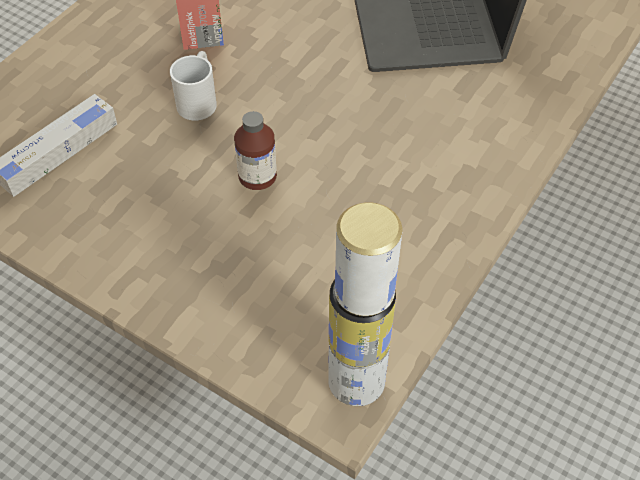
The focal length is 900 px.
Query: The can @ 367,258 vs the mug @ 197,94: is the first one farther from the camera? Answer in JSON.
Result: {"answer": false}
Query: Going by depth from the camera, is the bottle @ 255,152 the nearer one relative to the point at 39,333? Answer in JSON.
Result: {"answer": true}
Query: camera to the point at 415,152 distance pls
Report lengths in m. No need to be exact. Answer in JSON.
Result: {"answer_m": 1.4}
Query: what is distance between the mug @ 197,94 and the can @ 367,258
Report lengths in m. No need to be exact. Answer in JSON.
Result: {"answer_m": 0.6}
